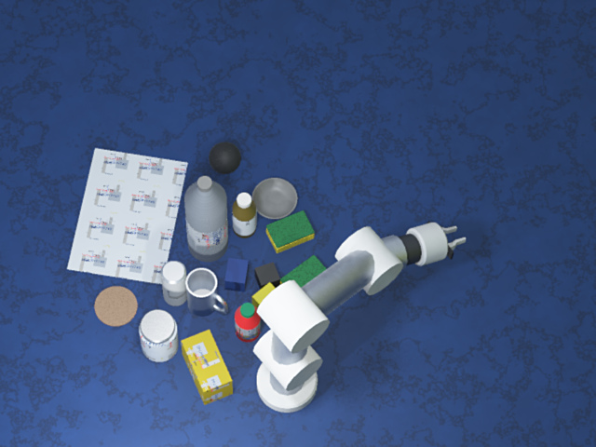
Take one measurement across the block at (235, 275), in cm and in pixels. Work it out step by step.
True span: about 6.6 cm
Endpoints: (234, 289), (238, 259)
Span in the image = sqrt((238 - 234)^2 + (289 - 259)^2) = 30 px
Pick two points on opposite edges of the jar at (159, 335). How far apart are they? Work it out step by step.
True span: about 7.6 cm
Endpoints: (141, 338), (177, 333)
Span in the image = sqrt((177 - 141)^2 + (338 - 333)^2) = 36 px
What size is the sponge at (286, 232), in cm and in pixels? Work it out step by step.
True span: about 9.2 cm
Endpoints: (270, 239), (309, 223)
Span in the image = sqrt((309 - 270)^2 + (239 - 223)^2) = 42 px
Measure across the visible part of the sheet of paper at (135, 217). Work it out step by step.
True span: about 20.6 cm
Endpoints: (82, 206), (173, 225)
Span in the image = sqrt((173 - 82)^2 + (225 - 206)^2) = 93 px
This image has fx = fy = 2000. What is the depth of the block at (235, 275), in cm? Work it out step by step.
Distance from the camera = focal length * true span / span in the image = 2000 * 6.6 / 30 = 440.0 cm
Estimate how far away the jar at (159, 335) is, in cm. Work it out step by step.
Distance from the camera = focal length * true span / span in the image = 2000 * 7.6 / 36 = 422.2 cm
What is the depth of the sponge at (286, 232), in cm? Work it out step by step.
Distance from the camera = focal length * true span / span in the image = 2000 * 9.2 / 42 = 438.1 cm
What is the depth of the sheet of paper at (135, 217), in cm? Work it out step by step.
Distance from the camera = focal length * true span / span in the image = 2000 * 20.6 / 93 = 443.0 cm
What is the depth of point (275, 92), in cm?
454.0
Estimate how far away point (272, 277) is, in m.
4.31
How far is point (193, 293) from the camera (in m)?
4.21
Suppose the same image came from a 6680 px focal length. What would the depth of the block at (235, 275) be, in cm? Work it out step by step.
Distance from the camera = focal length * true span / span in the image = 6680 * 6.6 / 30 = 1469.6 cm
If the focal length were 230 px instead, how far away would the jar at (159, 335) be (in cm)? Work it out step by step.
Distance from the camera = focal length * true span / span in the image = 230 * 7.6 / 36 = 48.6 cm
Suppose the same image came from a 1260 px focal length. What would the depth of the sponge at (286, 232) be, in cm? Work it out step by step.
Distance from the camera = focal length * true span / span in the image = 1260 * 9.2 / 42 = 276.0 cm
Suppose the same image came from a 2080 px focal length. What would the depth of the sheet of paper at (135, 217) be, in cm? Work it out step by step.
Distance from the camera = focal length * true span / span in the image = 2080 * 20.6 / 93 = 460.7 cm
